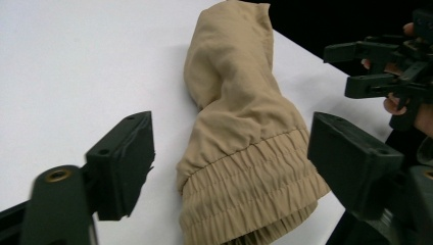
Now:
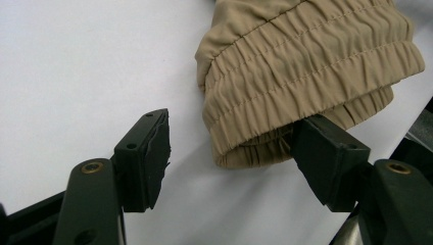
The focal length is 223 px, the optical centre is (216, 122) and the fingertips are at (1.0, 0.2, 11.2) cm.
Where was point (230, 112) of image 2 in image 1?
[200, 223]
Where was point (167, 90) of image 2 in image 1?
[152, 189]
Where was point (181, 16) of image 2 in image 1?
[167, 118]
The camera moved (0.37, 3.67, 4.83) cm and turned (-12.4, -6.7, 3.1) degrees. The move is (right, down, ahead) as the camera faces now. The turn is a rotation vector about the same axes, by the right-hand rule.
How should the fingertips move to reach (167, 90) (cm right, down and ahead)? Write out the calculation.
Match in image 1: (152, 189)
Lens distortion: small
Corrected for the turn = (152, 189) rotated by (12.4, 6.7, -3.1) degrees = (184, 140)
Parallax in y = 140 − 90 = 50 px
Pixels from centre = 140 − 122 = 18 px
Depth = (focal length × move down − pixels from centre × move ahead) ÷ parallax = (223 × 3.67 − 18 × 4.83) ÷ 50 = (818.41 − 86.94) ÷ 50 = 731.47 ÷ 50 = 14.6 cm
Right of the camera = (x − centre x) × depth ÷ focal length = (167 − 216) × 14.6 ÷ 223 = -3.2 cm
Down from the camera = (y − centre y) × depth ÷ focal length = (90 − 122) × 14.6 ÷ 223 = -2.1 cm
Offset = (right, down, depth) − fingertips = (-3.2, -2.1, 14.6) − (1.0, 0.2, 11.2) = (-4.2, -2.3, 3.4) cm
Between the fingers? no
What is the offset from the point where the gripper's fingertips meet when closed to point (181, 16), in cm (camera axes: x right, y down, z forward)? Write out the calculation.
Match in image 1: (167, 118)
Lens distortion: small
Corrected for the turn = (167, 118) rotated by (12.4, 6.7, -3.1) degrees = (191, 71)
Parallax in y = 71 − 16 = 55 px
Pixels from centre = 71 − 122 = -51 px
Depth = (focal length × move down − pixels from centre × move ahead) ÷ parallax = (223 × 3.67 − (-51) × 4.83) ÷ 55 = (818.41 − (-246.33)) ÷ 55 = 1064.74 ÷ 55 = 19.4 cm
Right of the camera = (x − centre x) × depth ÷ focal length = (181 − 216) × 19.4 ÷ 223 = -3.0 cm
Down from the camera = (y − centre y) × depth ÷ focal length = (16 − 122) × 19.4 ÷ 223 = -9.2 cm
Offset = (right, down, depth) − fingertips = (-3.0, -9.2, 19.4) − (1.0, 0.2, 11.2) = (-4.0, -9.4, 8.2) cm
Between the fingers? no
